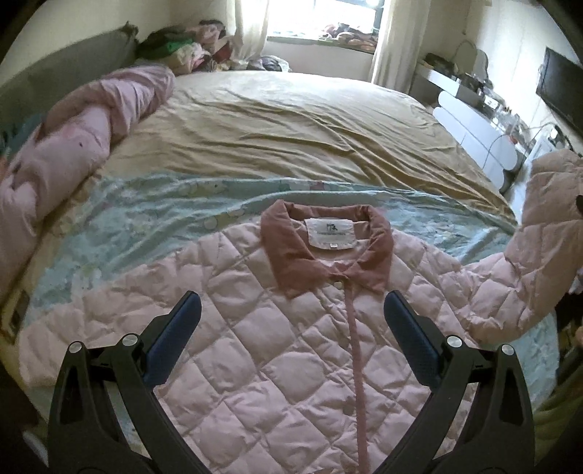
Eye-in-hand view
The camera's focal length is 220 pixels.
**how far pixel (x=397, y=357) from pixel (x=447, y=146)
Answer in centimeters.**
90.6cm

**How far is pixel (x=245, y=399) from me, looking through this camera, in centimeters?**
22.1cm

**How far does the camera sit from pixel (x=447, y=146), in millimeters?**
753mm

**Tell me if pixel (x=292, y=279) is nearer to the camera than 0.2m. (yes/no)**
No

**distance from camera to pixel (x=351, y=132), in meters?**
0.685m

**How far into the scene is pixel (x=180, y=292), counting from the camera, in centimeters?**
29.9cm

